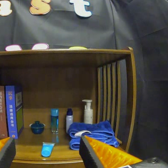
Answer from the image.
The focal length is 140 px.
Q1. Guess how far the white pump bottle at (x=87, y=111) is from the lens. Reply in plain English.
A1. Measured from the camera, the white pump bottle at (x=87, y=111) is 65.2 cm away.

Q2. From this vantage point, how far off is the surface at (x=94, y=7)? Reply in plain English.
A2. The surface at (x=94, y=7) is at a depth of 120.6 cm.

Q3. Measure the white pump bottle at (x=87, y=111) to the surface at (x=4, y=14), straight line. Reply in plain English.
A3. The distance separating the white pump bottle at (x=87, y=111) and the surface at (x=4, y=14) is roughly 117.0 cm.

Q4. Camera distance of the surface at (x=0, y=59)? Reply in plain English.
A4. The estimated depth of the surface at (x=0, y=59) from the camera is 39.7 cm.

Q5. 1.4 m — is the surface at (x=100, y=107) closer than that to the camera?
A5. yes

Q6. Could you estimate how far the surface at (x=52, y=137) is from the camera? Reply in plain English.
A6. Looking through the camera, the surface at (x=52, y=137) is about 55.9 cm away.

